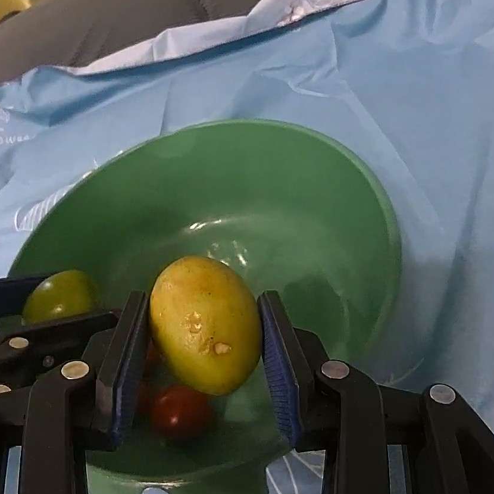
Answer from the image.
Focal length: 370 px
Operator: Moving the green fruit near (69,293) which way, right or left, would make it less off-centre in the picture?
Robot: right
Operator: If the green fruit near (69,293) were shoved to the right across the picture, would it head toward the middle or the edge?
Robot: the middle
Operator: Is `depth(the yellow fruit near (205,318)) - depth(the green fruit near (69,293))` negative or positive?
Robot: negative
